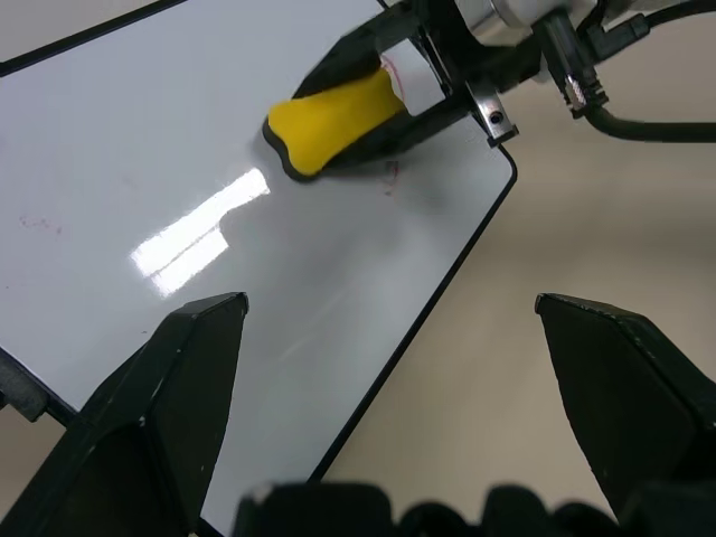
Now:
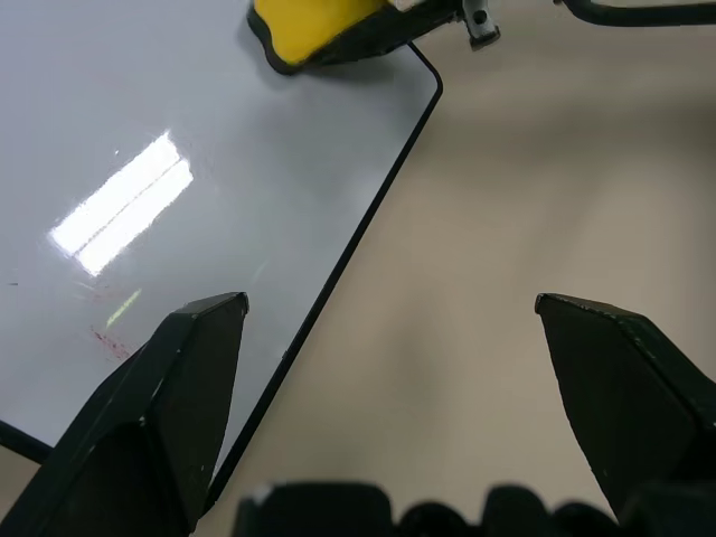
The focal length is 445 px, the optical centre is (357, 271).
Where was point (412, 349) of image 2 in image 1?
[461, 424]
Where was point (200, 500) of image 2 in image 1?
on the gripper
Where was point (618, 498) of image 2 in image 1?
on the gripper
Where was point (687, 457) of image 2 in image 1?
on the gripper
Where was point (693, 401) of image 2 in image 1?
on the gripper
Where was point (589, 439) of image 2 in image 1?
on the gripper
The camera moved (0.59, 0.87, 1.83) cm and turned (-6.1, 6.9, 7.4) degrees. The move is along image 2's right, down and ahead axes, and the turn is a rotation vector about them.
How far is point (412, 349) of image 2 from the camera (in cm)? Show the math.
Same point in image 1: (461, 424)
Lens distortion: small
Corrected for the turn = (461, 424) rotated by (6.1, -6.9, -7.4) degrees = (419, 360)
Disparity in y = 360 - 349 = 11 px
Pixels from centre = 360 - 271 = 89 px
Depth = (focal length * move down - pixels from centre * move ahead) / disparity = (445 * 0.87 - 89 * 1.83) / 11 = (387.15 - 162.87) / 11 = 224.28 / 11 = 20.4 cm
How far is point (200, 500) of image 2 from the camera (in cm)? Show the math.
Same point in image 1: it moves with the camera, so can't triangulate
Depth by eye ~ 7.3 cm
